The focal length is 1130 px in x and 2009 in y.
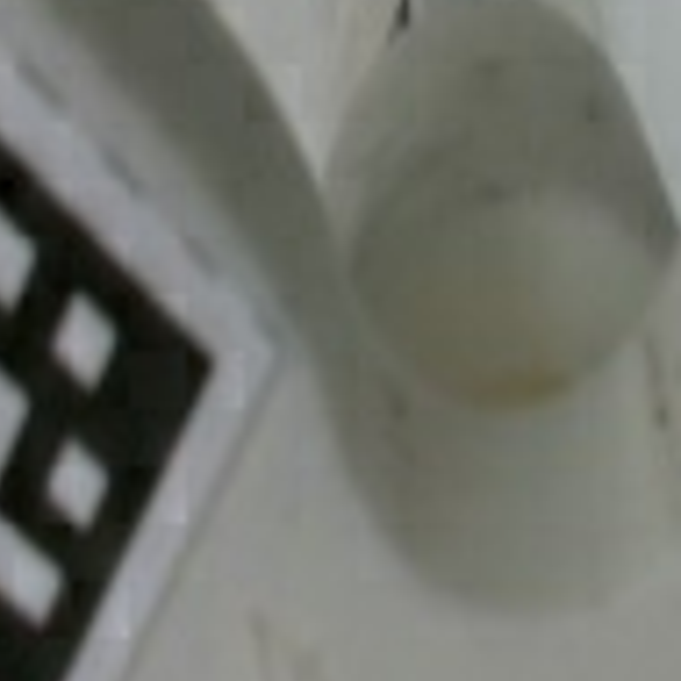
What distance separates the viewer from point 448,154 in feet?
0.295

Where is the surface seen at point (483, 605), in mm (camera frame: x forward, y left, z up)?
(58, -7, -8)

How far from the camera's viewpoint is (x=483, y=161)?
0.087m

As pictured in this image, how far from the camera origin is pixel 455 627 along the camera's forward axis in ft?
0.192

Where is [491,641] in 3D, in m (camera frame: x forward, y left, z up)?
(0.058, -0.008, -0.009)

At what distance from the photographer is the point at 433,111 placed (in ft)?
0.320

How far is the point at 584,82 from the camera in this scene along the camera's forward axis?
10.1 centimetres

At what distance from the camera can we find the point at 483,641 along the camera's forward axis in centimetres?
5.9

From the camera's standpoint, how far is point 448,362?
0.085m

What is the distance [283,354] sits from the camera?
0.063 metres

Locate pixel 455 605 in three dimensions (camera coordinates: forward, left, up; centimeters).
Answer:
(5.8, -0.6, -0.8)

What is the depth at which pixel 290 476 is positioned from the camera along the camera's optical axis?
0.062 m
